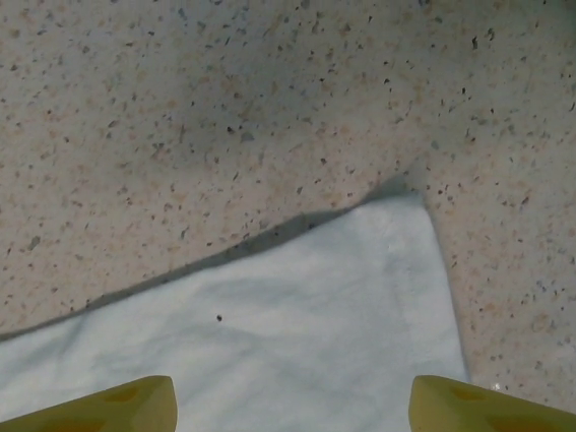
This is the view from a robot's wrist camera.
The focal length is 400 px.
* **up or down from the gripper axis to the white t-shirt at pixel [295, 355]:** down
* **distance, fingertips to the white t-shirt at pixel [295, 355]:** 77 millimetres
